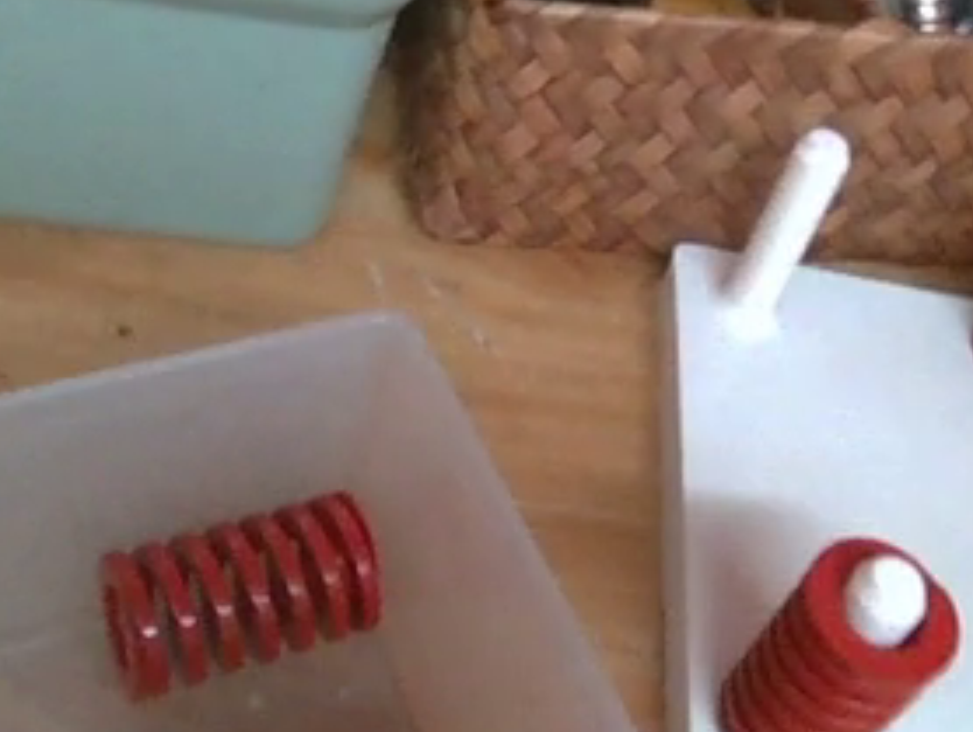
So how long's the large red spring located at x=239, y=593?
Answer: 2.1 inches
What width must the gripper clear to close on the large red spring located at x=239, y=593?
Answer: 1.1 inches
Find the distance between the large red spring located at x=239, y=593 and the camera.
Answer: 10.5 inches
